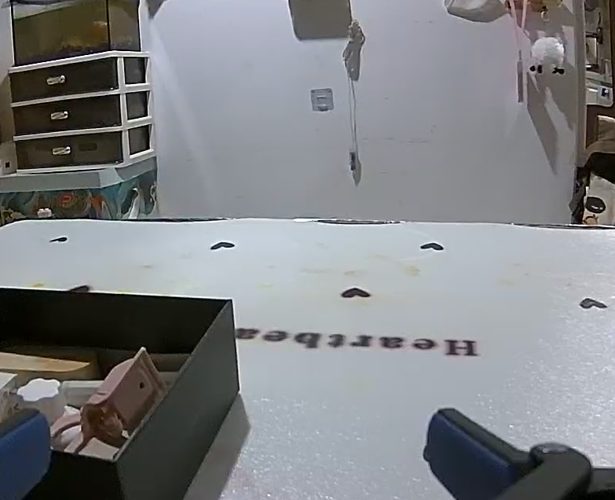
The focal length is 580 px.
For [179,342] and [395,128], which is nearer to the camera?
[179,342]

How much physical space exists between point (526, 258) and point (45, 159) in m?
1.229

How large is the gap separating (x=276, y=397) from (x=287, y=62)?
48.42 inches

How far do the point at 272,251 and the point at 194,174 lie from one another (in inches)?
37.66

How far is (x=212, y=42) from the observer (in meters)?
1.486

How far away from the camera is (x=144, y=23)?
1492mm

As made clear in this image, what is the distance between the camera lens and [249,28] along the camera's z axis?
1.458m

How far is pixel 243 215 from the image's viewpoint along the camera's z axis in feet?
5.249

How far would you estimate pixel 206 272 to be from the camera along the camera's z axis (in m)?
0.640

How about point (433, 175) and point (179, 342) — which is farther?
point (433, 175)

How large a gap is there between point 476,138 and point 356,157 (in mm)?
316

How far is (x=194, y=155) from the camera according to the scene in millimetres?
1588

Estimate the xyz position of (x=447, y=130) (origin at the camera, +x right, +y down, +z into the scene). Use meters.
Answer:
(0.360, -0.302, 1.445)

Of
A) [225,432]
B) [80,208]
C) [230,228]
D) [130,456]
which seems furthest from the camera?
[80,208]

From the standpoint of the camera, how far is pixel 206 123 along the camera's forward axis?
1.560 meters

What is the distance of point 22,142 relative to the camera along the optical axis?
1410 millimetres

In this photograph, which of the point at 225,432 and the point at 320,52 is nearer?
the point at 225,432

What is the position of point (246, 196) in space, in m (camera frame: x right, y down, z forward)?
(-0.166, -0.147, 1.588)

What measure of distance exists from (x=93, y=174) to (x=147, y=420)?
119.3 cm

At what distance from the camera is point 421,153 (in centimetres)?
147.6

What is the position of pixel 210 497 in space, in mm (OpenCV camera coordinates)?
(-51, 134, 294)

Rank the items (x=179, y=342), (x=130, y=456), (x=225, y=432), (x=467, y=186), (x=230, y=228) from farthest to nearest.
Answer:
(x=467, y=186) → (x=230, y=228) → (x=179, y=342) → (x=225, y=432) → (x=130, y=456)

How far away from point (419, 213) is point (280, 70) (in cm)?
51.9
